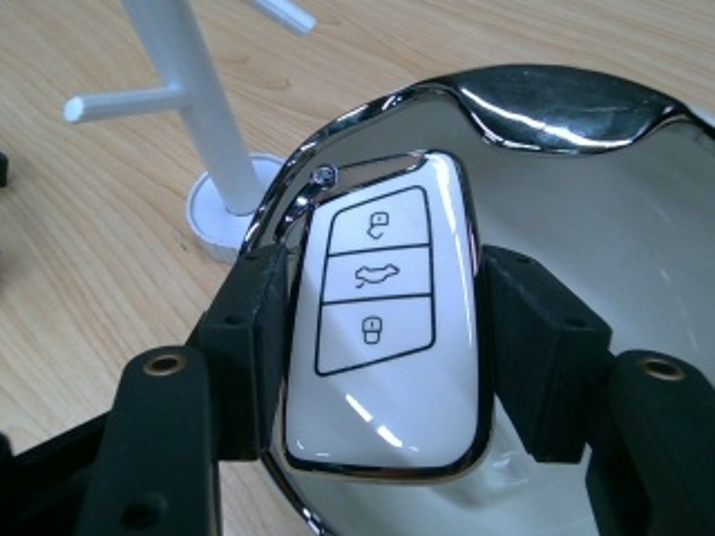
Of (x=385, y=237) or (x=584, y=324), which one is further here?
(x=385, y=237)

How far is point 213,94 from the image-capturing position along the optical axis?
0.178 meters

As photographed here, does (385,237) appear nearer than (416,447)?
No

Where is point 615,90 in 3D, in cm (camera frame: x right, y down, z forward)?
(5.3, -3.7, 10.1)

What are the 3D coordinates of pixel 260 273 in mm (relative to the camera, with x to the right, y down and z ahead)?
(-19, 1, 92)

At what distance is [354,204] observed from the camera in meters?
0.117

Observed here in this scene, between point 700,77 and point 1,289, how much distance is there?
0.380 m

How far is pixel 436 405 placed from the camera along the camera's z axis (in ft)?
0.286

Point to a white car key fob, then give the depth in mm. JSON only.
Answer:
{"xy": [385, 324], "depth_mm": 96}

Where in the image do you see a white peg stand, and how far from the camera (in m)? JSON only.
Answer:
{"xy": [195, 101], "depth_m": 0.175}

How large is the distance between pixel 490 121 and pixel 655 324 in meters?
0.085

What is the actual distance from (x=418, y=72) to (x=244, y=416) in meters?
0.257

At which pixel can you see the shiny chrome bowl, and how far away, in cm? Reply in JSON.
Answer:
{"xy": [655, 224], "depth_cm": 13.1}

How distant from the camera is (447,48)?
293mm

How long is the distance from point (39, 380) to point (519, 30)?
0.320 metres

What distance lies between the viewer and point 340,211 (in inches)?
4.62

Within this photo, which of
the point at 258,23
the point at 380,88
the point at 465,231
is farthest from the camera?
the point at 258,23

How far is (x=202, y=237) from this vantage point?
8.88 inches

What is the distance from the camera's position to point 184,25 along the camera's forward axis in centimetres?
15.6

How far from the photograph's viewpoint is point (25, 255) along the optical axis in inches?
9.95
